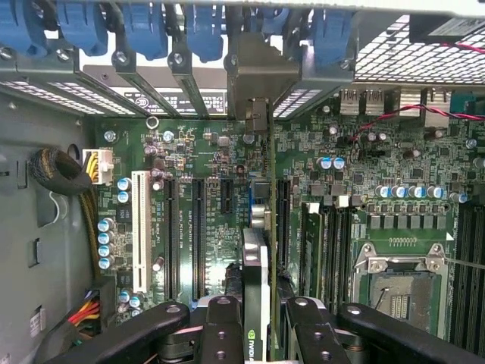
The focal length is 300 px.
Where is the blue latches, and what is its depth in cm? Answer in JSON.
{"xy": [144, 30], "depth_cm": 9.3}
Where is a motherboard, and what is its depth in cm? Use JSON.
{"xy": [213, 151], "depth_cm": 21.9}
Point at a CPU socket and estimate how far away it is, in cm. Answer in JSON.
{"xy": [397, 285], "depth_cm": 23.0}
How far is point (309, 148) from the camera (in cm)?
22.1
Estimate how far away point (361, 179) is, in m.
0.224
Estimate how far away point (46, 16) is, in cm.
10.0
